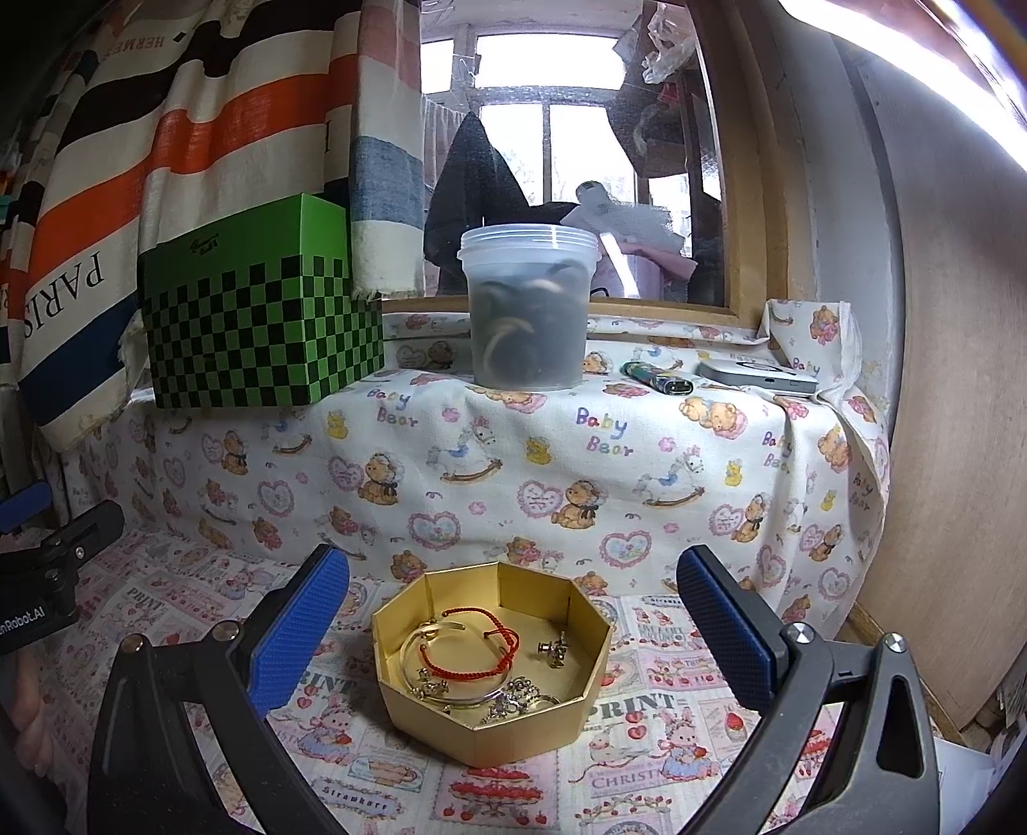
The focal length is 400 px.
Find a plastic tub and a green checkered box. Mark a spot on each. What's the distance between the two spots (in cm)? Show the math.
Plastic tub: at (529, 273), depth ~ 22.3 cm
Green checkered box: at (251, 311), depth ~ 19.8 cm
Gap in the image plane ~ 17.5 cm
Depth gap = 22.3 - 19.8 = 2.5 cm
Total distance = sqrt(gap in the image plane**2 + depth gap**2) = sqrt(17.5**2 + 2.5**2) = 17.7 cm
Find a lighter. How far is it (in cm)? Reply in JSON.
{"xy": [665, 381], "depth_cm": 24.3}
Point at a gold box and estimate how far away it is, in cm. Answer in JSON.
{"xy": [536, 604], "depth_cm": 23.8}
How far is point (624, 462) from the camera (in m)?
0.23
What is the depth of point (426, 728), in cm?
13.6
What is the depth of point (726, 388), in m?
0.24
